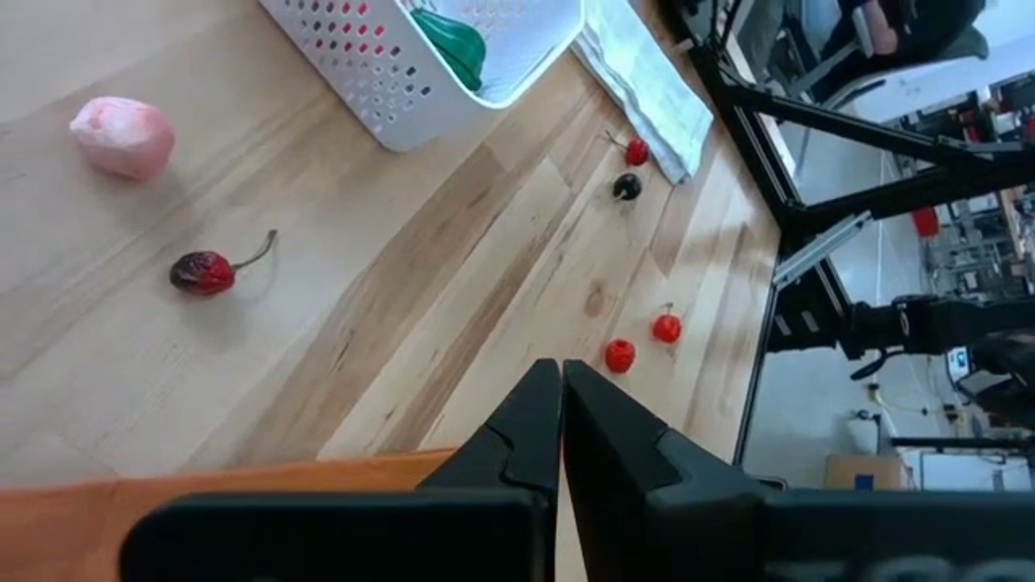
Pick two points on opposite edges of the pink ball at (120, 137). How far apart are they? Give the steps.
Physical size ≈ 2.8 cm
Opposite edges: (112, 171), (130, 99)
Size in the image = √((130 - 112)² + (171 - 99)²) = 74 px
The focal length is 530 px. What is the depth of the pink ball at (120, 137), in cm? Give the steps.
Depth = focal length · physical size / size in the image = 530 · 2.8 / 74 = 20.1 cm
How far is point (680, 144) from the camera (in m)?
0.54
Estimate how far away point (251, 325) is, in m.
0.24
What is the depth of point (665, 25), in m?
0.61
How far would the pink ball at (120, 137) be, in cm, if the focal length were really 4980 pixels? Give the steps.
Depth = focal length · physical size / size in the image = 4980 · 2.8 / 74 = 188.4 cm
